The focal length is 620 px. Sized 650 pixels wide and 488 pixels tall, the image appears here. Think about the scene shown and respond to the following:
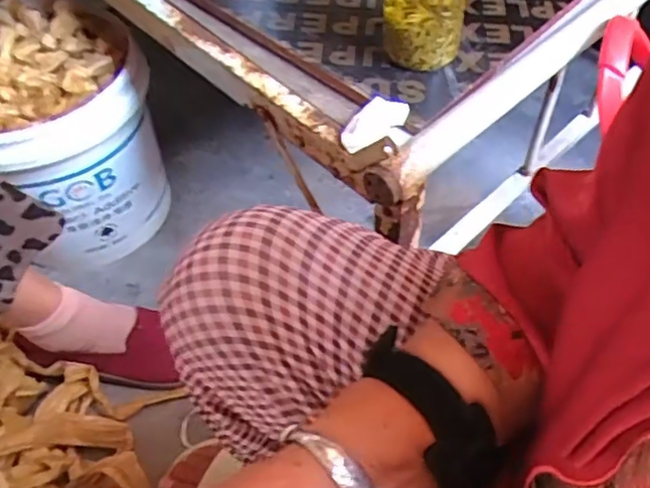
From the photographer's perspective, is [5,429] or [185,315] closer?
[185,315]

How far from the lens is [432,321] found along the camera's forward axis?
300mm

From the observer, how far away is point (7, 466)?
67.2 centimetres

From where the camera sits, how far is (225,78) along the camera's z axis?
58.2 cm

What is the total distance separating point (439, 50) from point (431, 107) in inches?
2.11

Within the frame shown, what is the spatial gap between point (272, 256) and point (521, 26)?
16.12 inches

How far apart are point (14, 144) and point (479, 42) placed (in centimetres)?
48.9

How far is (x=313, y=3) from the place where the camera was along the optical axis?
1.988 feet

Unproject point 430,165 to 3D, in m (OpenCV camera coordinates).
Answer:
(0.083, -0.062, 0.479)

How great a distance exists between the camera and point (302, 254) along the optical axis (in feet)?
1.123

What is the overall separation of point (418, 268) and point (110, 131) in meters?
0.484

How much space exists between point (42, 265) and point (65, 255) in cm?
4.1

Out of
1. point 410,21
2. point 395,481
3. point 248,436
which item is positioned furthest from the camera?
point 410,21

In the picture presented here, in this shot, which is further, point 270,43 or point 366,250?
point 270,43

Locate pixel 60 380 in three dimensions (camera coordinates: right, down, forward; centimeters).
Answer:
(-30.2, 15.8, 76.3)

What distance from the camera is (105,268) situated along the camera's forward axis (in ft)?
2.895

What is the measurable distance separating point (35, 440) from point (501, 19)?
2.098ft

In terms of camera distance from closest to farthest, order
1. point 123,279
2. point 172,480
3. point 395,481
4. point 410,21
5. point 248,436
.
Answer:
1. point 395,481
2. point 248,436
3. point 410,21
4. point 172,480
5. point 123,279

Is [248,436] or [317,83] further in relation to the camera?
[317,83]

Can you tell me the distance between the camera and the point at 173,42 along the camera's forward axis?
61.6 cm

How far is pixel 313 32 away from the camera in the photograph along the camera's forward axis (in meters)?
0.574

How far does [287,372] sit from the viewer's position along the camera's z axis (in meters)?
0.343

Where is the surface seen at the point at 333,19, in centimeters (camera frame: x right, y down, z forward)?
(0.9, -21.4, 58.9)
